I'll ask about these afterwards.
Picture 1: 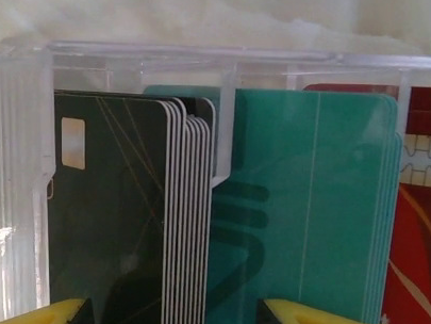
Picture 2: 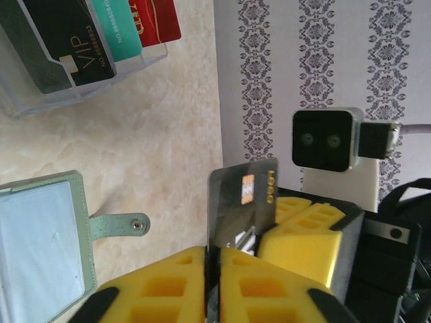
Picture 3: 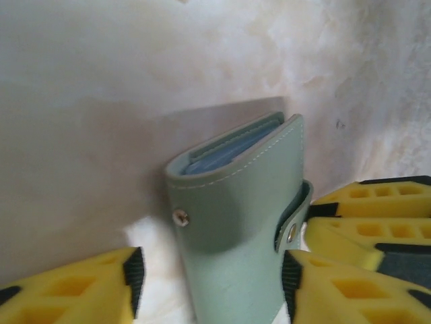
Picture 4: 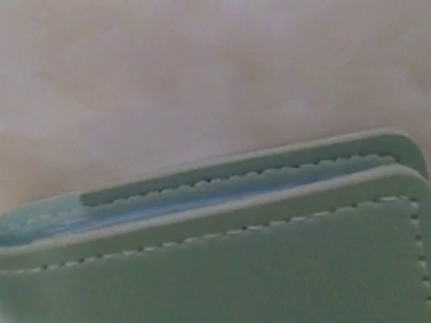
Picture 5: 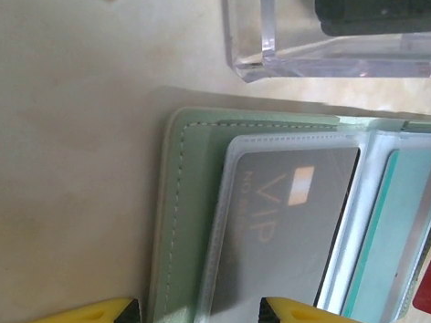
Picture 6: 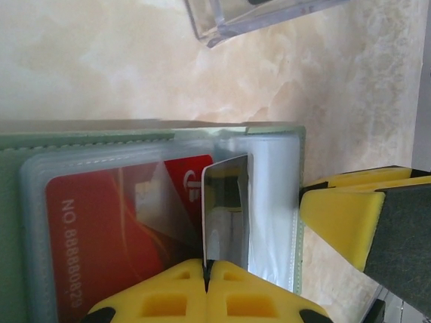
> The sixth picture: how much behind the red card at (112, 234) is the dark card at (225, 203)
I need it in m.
roughly 0.032 m
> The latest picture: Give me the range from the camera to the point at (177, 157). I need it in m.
roughly 0.098 m
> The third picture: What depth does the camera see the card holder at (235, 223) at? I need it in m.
roughly 0.096 m
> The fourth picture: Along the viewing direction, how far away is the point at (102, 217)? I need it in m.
roughly 0.104 m
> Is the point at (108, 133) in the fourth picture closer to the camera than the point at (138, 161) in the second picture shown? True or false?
true
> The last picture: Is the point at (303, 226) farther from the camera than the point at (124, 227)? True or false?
true
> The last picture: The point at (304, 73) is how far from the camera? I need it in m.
roughly 0.171 m
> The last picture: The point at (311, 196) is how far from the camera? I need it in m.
roughly 0.151 m
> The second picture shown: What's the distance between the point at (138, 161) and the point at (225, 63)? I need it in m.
roughly 0.418 m
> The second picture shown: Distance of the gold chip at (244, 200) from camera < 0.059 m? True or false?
false
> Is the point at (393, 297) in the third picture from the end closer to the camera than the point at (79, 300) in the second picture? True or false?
true
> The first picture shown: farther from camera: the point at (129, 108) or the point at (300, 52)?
the point at (300, 52)
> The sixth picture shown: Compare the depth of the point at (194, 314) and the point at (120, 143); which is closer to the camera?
the point at (194, 314)
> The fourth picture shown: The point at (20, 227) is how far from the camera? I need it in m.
roughly 0.105 m
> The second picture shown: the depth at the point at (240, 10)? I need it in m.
roughly 0.596 m
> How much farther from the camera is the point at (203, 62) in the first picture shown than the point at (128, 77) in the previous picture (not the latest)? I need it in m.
0.055 m
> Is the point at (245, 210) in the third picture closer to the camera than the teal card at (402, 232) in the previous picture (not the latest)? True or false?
true
